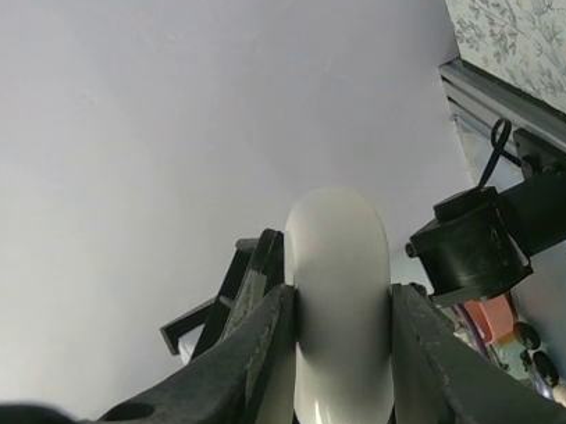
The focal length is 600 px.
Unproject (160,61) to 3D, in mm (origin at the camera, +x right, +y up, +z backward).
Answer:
(-139, 174, -715)

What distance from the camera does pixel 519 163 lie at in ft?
2.011

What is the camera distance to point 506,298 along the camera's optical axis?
0.903 meters

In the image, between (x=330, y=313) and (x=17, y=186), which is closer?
(x=330, y=313)

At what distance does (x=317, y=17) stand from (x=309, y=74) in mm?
69

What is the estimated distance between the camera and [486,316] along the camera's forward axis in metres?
0.906

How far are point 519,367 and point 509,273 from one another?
59.2 cm

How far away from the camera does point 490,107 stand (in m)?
0.628

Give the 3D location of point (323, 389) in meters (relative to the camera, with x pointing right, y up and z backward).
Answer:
(0.009, -0.040, -0.136)

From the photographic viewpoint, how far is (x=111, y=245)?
2.658 feet

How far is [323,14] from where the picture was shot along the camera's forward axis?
28.16 inches

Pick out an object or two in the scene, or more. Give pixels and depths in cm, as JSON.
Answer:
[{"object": "charging case", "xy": [341, 334], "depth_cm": 13.2}]

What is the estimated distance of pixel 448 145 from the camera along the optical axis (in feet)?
2.675

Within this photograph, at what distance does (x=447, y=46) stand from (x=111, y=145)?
0.435 meters

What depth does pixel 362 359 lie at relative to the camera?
0.133 m

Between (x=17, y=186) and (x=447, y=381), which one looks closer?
(x=447, y=381)

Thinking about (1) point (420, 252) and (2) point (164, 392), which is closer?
(2) point (164, 392)

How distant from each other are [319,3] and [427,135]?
230mm
